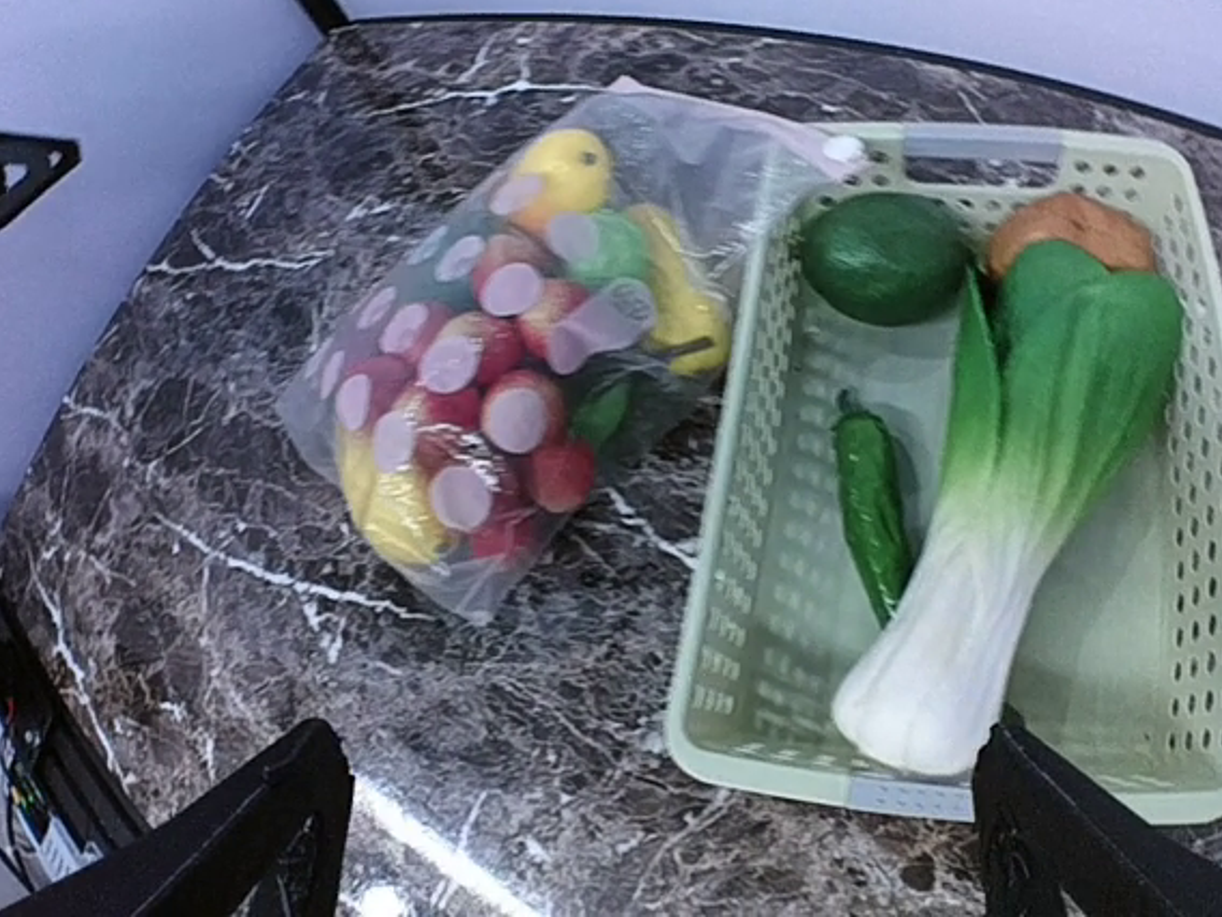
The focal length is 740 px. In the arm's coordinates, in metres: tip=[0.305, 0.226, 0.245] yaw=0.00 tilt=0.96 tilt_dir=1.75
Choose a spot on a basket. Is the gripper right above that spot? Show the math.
Basket: pixel (713, 595)
Where the gripper would land: (776, 765)
Gap right in the picture ≈ -0.022 m
Gap up in the picture ≈ 0.062 m
Picture right, in the arm's axes = (cos(yaw), sin(yaw)) = (cos(0.00), sin(0.00)) = (1.000, 0.000)
Picture up, in the arm's axes = (-sin(yaw), cos(yaw)) = (0.000, 1.000)
Move = gap right × picture right + gap up × picture up = -0.022 × (1.000, 0.000) + 0.062 × (0.000, 1.000) = (-0.022, 0.062) m
New position = tip + move = (0.305, 0.226) + (-0.022, 0.062) = (0.283, 0.288) m
Distance to move = √((-0.022)² + 0.062²) = 0.066 m
Lined up (within 0.02 m)? 0.066 ≥ 0.02, so no
